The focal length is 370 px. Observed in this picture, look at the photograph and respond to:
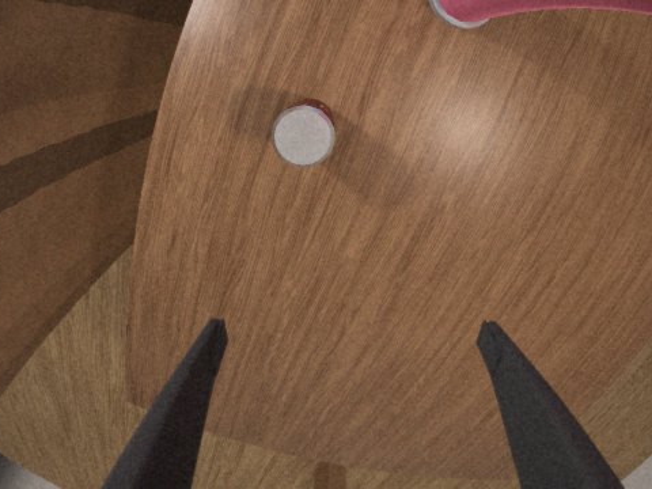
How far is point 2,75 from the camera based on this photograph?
377mm

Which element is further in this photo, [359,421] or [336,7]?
[359,421]

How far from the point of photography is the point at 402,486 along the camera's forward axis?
2166 mm

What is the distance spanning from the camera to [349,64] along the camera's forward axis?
43.6cm

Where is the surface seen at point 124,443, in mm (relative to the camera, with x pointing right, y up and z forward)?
(-1414, -1393, 2038)

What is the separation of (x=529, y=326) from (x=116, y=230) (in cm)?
122.6

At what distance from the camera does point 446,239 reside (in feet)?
1.790

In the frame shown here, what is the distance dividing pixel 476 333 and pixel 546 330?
164mm

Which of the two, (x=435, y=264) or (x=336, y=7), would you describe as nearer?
(x=336, y=7)

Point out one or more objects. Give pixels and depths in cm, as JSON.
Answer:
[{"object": "can", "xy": [304, 133], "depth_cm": 36.1}]

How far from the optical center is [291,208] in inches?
20.76

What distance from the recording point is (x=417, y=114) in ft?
1.521

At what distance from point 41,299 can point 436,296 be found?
91.6 cm

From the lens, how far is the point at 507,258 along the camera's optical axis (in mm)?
559

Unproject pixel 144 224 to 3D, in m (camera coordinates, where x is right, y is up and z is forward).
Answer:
(-0.292, 0.032, 0.541)

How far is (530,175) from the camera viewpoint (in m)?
0.495

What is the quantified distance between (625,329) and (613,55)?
0.604 m
